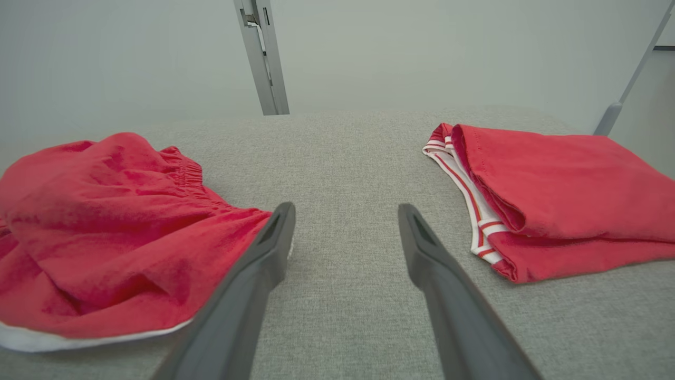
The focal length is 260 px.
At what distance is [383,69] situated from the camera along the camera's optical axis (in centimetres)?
66.1

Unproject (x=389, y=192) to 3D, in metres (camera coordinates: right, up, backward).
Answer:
(0.050, -0.006, -0.245)

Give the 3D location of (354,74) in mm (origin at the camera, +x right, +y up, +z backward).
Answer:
(47, 284, -668)

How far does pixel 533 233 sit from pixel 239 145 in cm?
31.4

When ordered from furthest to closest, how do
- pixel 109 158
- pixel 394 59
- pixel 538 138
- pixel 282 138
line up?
pixel 394 59
pixel 282 138
pixel 538 138
pixel 109 158

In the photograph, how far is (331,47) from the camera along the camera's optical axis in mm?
632

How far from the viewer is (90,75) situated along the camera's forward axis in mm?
669

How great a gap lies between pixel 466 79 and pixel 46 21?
3.429 ft

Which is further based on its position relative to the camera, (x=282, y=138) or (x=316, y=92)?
(x=316, y=92)

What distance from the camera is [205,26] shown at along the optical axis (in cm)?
61.1

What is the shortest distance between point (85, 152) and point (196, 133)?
0.191 metres

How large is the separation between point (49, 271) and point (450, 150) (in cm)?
33.2

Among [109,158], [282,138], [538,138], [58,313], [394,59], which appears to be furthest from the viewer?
[394,59]

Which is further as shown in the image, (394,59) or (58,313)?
(394,59)

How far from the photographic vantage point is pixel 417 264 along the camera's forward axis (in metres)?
0.085

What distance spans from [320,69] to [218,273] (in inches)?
24.48

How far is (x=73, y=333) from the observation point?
0.136 meters

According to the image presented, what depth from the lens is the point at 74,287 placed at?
0.147 metres

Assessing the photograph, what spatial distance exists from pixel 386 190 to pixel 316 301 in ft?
0.392

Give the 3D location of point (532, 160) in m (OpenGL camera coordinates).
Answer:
(0.181, 0.023, -0.237)

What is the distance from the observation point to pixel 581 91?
69.0cm

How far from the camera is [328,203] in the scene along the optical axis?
0.238m

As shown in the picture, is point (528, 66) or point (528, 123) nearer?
point (528, 123)
